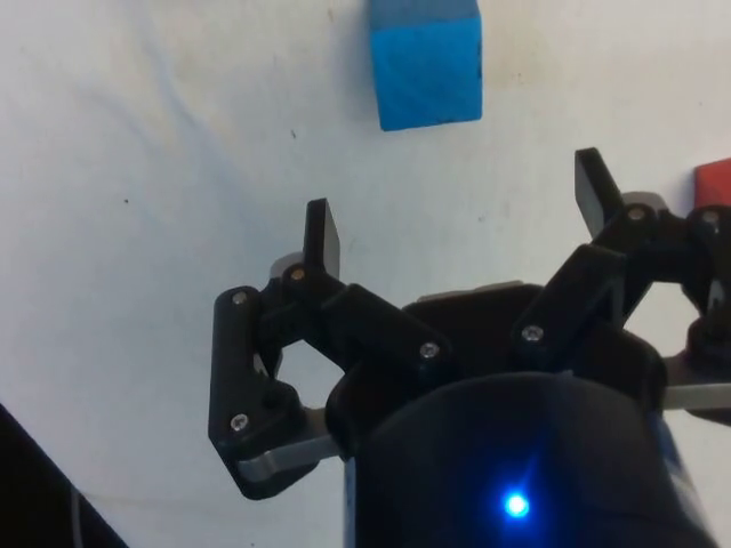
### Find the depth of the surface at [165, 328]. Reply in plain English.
The depth of the surface at [165, 328] is 48.9 cm.

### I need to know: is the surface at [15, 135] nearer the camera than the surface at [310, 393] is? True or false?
True

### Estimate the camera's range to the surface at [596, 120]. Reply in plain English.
The photo places the surface at [596, 120] at a depth of 38.6 cm.

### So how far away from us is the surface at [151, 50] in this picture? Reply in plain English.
The estimated depth of the surface at [151, 50] from the camera is 35.7 cm.

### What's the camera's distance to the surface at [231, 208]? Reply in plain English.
Looking through the camera, the surface at [231, 208] is about 42.1 cm away.

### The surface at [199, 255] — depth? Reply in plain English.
Seen from the camera, the surface at [199, 255] lies at a depth of 44.5 cm.

